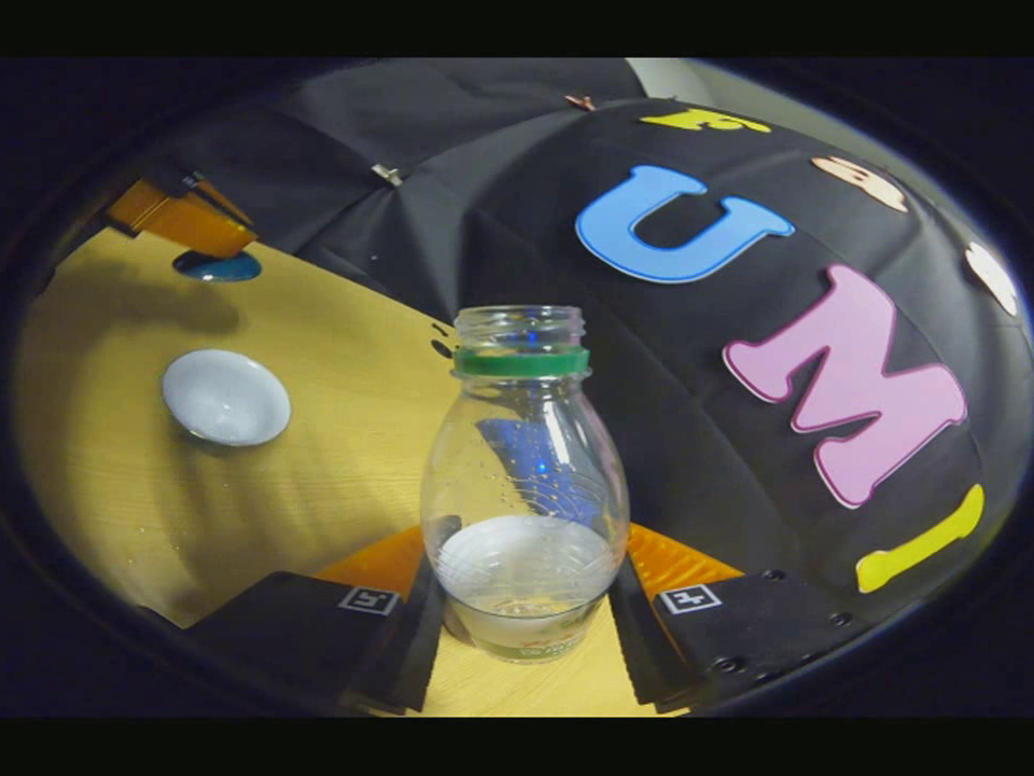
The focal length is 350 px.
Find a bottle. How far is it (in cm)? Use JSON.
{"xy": [526, 492], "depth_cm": 9.1}
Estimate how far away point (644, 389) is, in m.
0.547
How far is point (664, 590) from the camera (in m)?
0.080
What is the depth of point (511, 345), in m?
0.086
